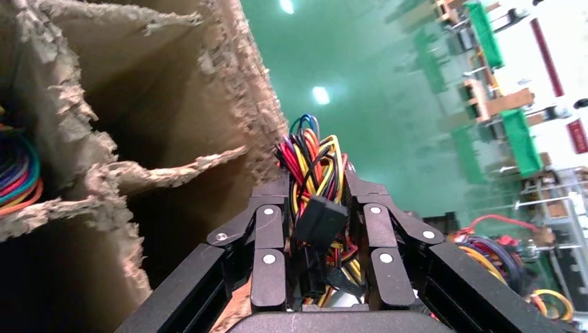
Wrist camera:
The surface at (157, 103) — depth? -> 0.234 m
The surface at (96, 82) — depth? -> 0.197 m
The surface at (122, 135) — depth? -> 0.273 m
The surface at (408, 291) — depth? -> 0.073 m
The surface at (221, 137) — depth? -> 0.209 m
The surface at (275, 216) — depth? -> 0.104 m
